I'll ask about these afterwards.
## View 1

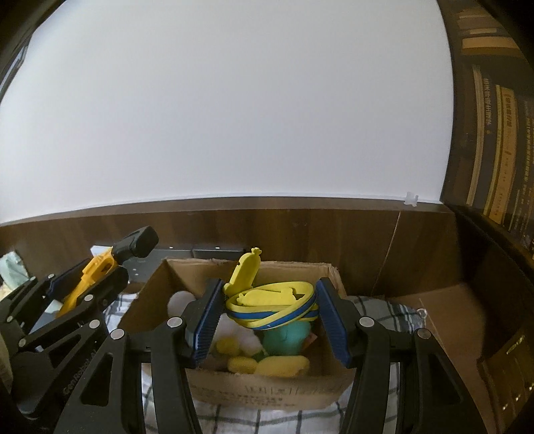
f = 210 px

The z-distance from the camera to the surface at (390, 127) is 252 mm.
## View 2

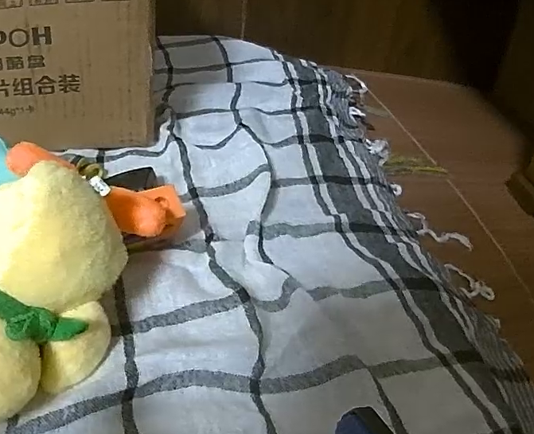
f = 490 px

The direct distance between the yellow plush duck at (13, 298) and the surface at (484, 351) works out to 248 mm.
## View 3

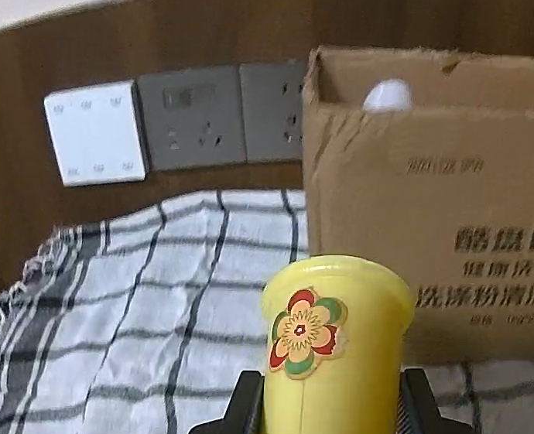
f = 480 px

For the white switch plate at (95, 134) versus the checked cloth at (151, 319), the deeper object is the white switch plate.
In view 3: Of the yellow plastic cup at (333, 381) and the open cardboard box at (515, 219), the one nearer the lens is the yellow plastic cup.
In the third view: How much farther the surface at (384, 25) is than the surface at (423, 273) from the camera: 125 mm.
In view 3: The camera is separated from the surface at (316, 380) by 97 mm.
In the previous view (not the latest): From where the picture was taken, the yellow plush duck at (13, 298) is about 169 mm away.
